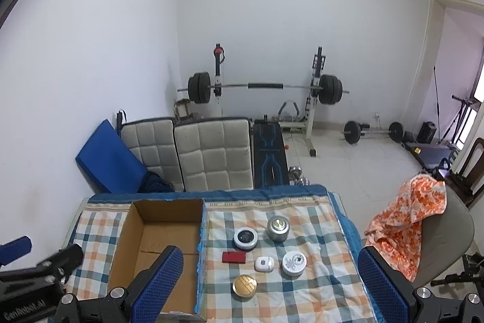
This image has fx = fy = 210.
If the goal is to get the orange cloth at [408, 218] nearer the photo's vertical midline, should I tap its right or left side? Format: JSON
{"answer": "right"}
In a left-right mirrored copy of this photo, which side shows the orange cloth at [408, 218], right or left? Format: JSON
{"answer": "left"}
